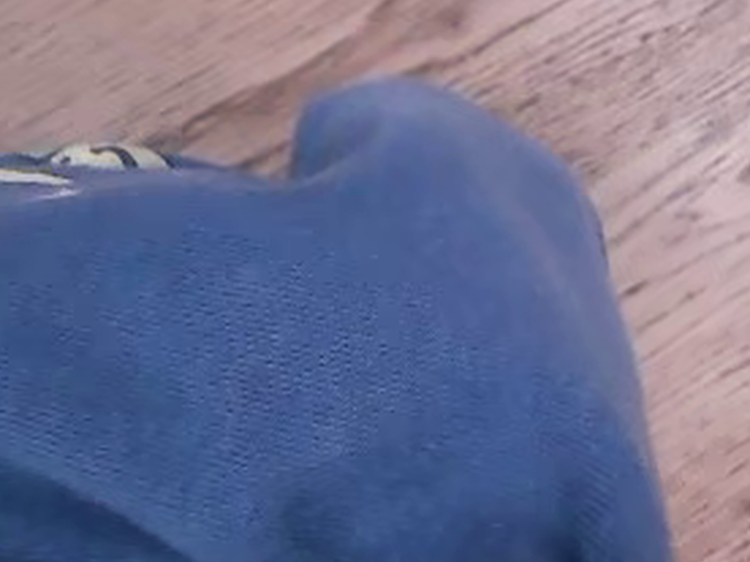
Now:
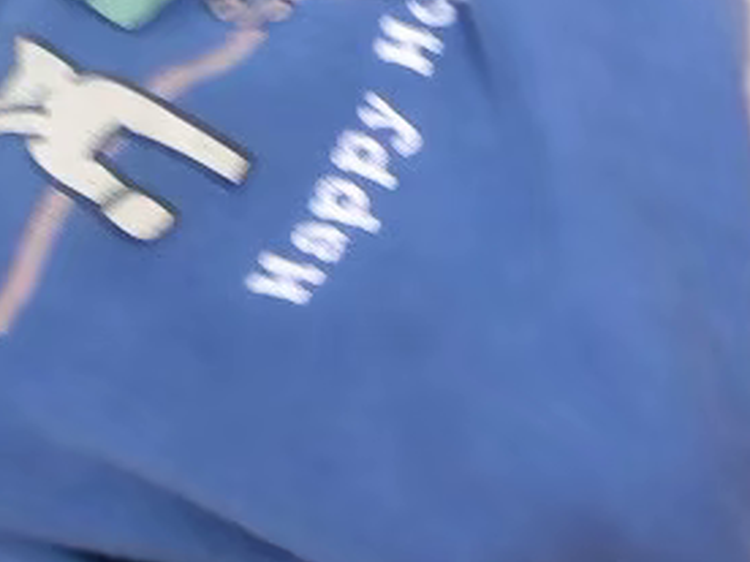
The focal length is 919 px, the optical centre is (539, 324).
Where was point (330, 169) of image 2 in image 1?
moved
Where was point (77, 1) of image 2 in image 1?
moved
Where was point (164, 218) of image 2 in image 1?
moved
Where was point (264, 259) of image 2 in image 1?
moved
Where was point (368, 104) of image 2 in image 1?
moved
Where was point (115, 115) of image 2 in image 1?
moved
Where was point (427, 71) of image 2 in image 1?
moved
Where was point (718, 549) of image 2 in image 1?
out of view
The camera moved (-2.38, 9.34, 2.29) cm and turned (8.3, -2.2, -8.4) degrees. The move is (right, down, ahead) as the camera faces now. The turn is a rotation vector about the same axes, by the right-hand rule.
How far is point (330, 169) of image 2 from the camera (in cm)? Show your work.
Same point in image 1: it moved, so can't triangulate
Estimated depth ≈ 14.2 cm
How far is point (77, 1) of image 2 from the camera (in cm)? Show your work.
Same point in image 1: it moved, so can't triangulate
Estimated depth ≈ 15.7 cm
